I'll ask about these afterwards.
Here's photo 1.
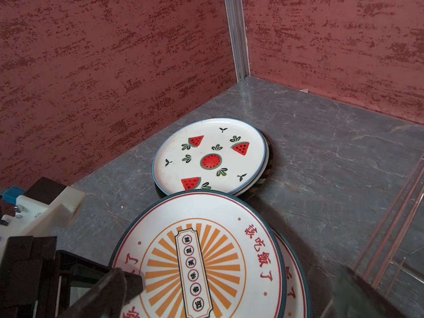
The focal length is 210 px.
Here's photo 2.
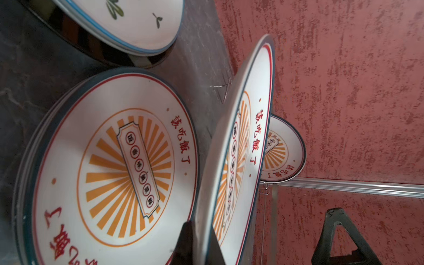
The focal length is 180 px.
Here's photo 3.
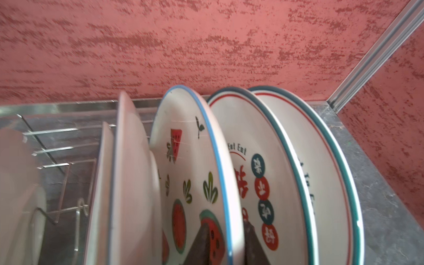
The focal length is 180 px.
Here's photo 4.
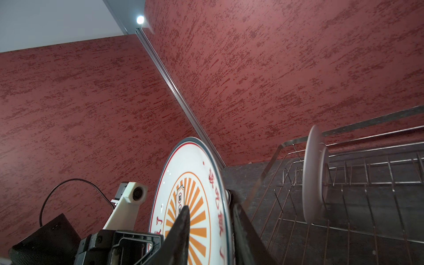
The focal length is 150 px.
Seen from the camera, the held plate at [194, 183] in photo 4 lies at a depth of 156 millimetres.
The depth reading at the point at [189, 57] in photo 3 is 321 millimetres.
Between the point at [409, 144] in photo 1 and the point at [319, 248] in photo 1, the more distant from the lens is the point at [409, 144] in photo 1.
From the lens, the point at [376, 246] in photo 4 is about 229 millimetres away.
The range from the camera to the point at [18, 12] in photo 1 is 386 millimetres.
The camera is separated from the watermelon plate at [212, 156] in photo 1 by 401 millimetres.
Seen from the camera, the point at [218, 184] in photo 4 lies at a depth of 106 millimetres.
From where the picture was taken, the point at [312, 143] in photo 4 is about 258 millimetres away.
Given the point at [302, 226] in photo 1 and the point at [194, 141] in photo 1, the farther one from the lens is the point at [194, 141] in photo 1.
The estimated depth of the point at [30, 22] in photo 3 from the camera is 242 millimetres.
